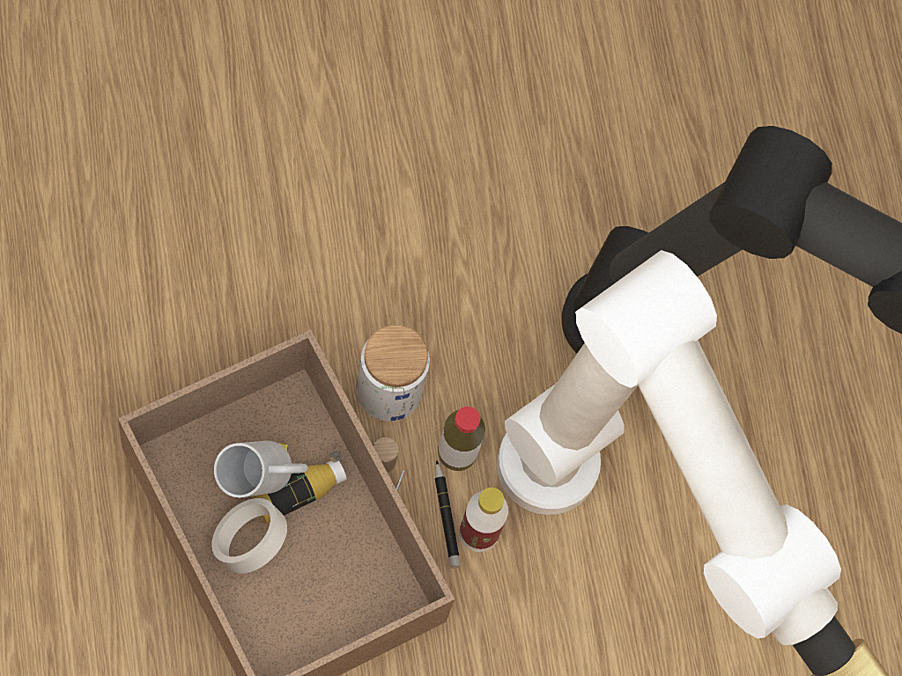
estimated 3D distance, the cylinder @ <387, 451> to the mug @ <254, 468>:
0.17 m
the bottle @ <305, 488>/the surface at <770, 187> farther from lens:
the bottle @ <305, 488>
camera range to the mug @ <254, 468>:
2.95 m
range to the cylinder @ <387, 451>:
2.97 m
the surface at <394, 466> distance from lens:
3.02 m
line length the surface at <713, 177> to the bottle @ <305, 488>:
0.71 m
distance camera to the surface at <792, 237>:
2.55 m
the surface at <582, 476> depth from viewpoint:
3.00 m
